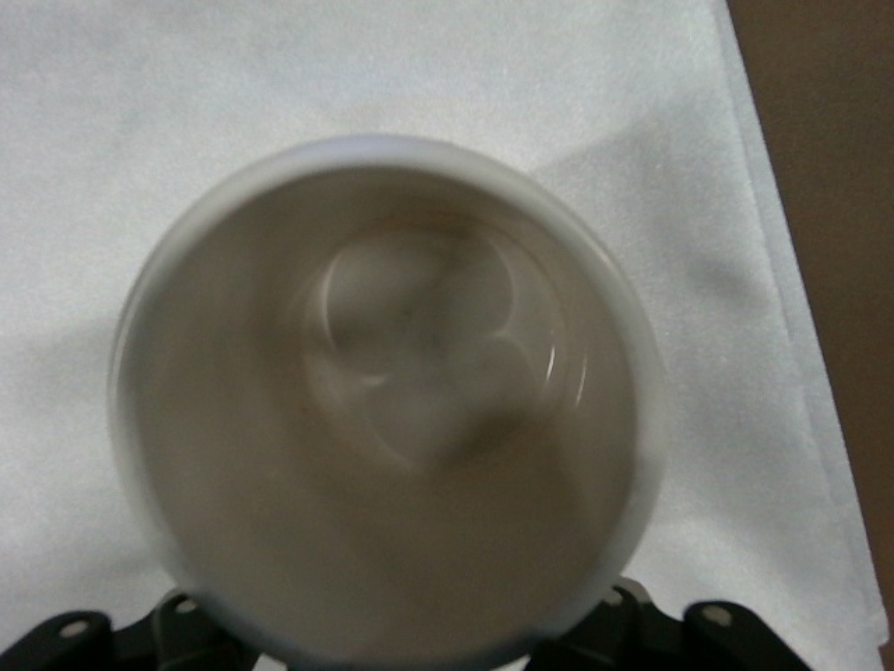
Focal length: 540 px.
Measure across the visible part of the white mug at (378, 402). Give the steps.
Actual size ≈ 10.9 cm
Edges: (111, 402), (664, 402)
Size in the image = 664 − 111 = 553 px
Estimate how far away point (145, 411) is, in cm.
9.5
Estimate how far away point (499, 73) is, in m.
0.157
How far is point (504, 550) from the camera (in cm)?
11.7
